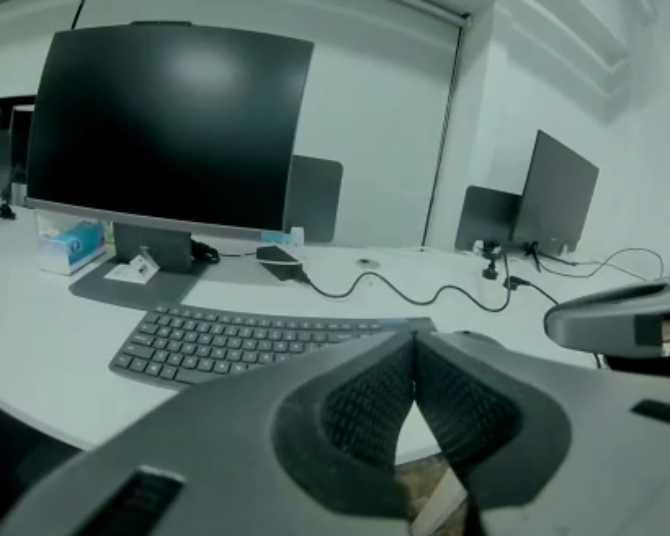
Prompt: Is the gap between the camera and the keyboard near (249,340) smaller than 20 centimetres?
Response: No.

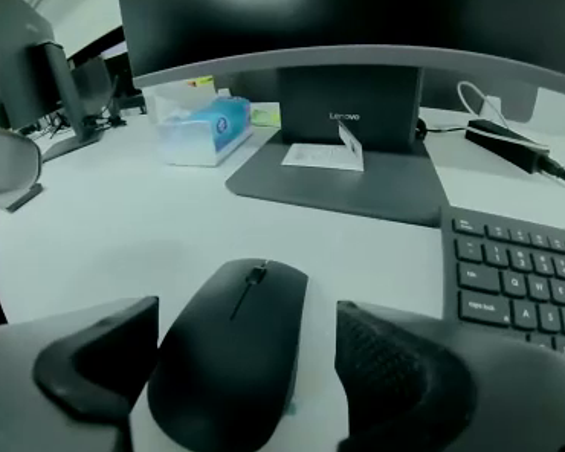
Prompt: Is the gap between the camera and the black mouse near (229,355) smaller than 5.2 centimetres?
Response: No.

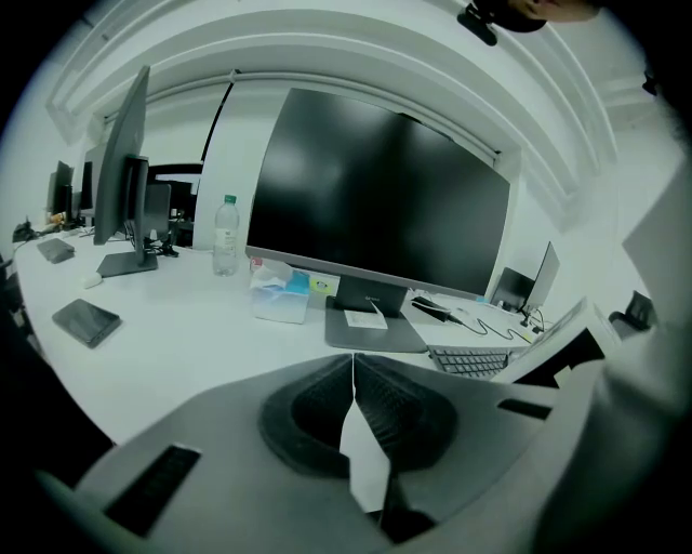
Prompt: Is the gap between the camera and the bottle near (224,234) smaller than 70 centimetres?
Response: Yes.

